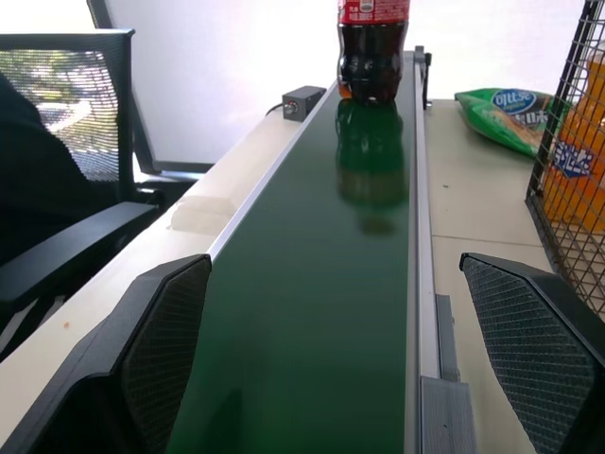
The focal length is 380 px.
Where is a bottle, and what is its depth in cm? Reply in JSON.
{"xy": [372, 26], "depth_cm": 30.1}
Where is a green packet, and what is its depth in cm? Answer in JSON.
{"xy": [509, 115], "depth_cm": 41.9}
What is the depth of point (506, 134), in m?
0.394
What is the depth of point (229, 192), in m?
0.374
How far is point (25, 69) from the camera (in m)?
0.721
